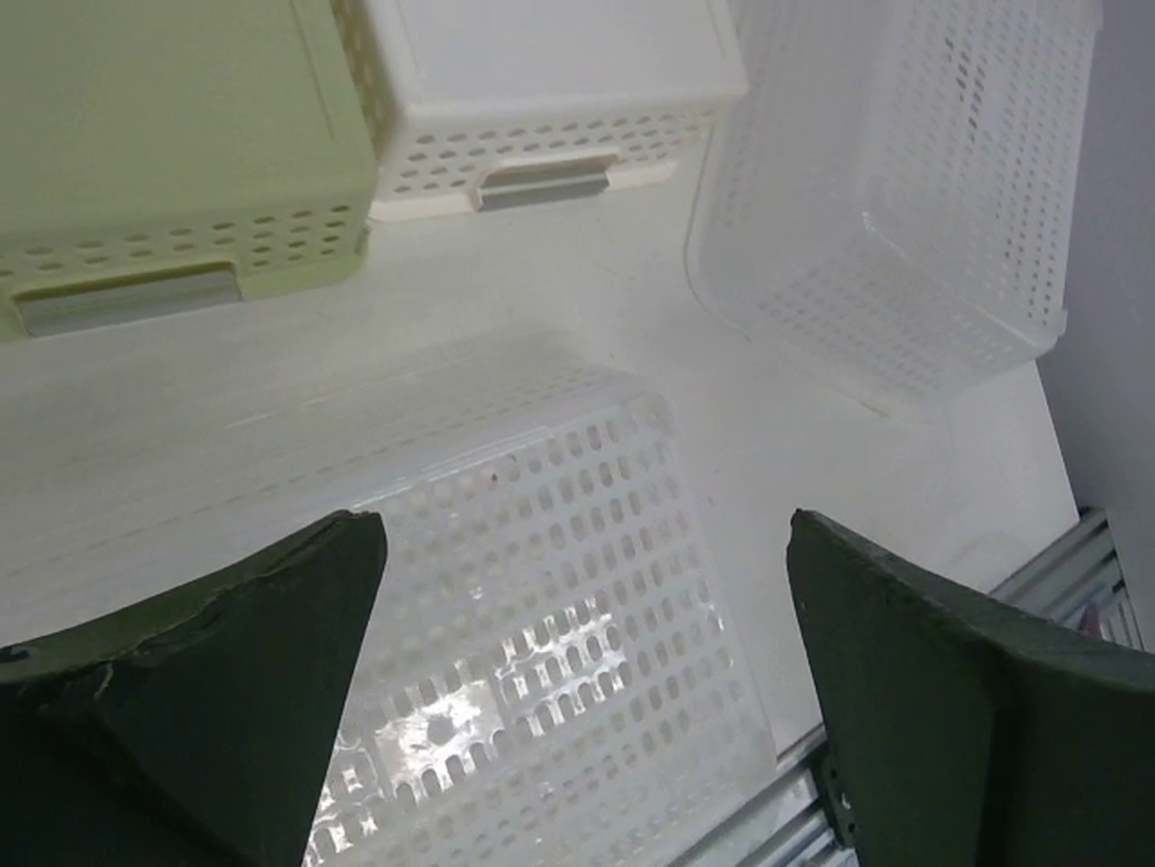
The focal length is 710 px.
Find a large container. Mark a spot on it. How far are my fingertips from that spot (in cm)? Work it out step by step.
Where the fingertips would meet: at (578, 526), depth ≈ 14.9 cm
Large container: at (885, 215), depth ≈ 38.0 cm
Ahead = object depth - fingertip depth = 38.0 - 14.9 = 23.1 cm
Right of the fingertips ≈ 16.6 cm
Down from the fingertips ≈ -13.9 cm
Straight-line distance = √(ahead² + right² + down²) = √(23.1² + 16.6² + (-13.9)²) = 31.7 cm
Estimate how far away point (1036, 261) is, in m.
0.445
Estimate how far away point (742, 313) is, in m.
0.453
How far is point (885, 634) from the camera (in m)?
0.100
